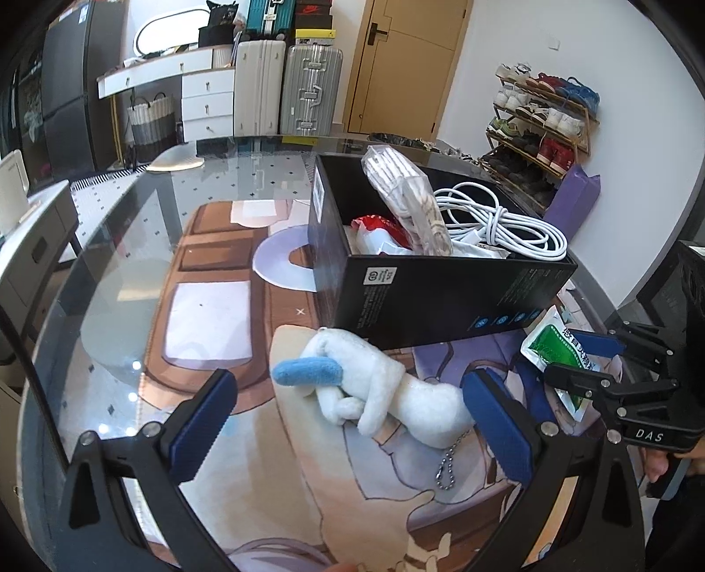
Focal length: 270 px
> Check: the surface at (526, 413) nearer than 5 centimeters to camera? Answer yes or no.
no
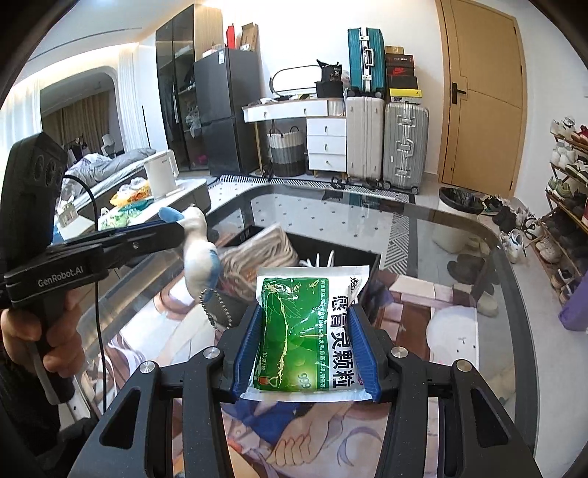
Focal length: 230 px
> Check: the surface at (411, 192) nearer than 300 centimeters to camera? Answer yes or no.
yes
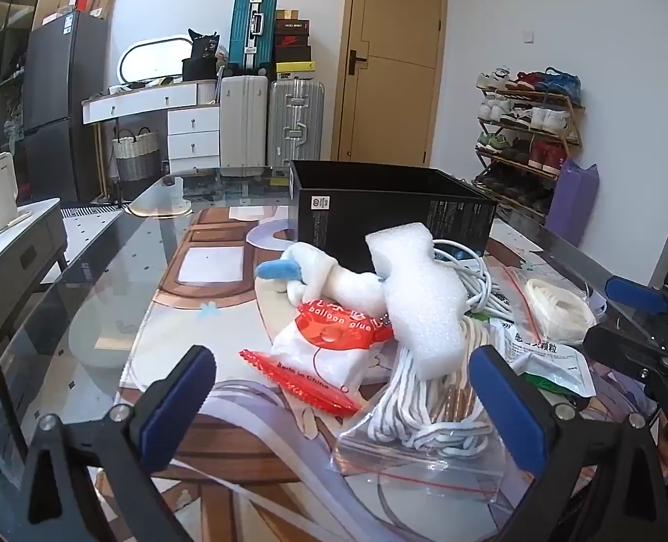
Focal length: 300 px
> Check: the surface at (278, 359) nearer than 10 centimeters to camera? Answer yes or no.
no
